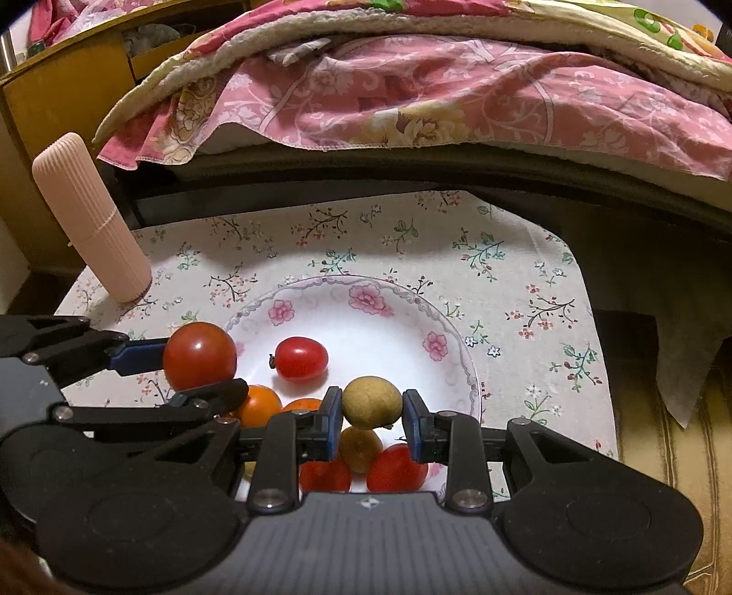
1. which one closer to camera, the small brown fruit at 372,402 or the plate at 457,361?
small brown fruit
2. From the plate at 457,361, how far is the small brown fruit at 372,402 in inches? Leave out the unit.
3.2
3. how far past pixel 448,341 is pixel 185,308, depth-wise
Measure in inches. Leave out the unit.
3.4
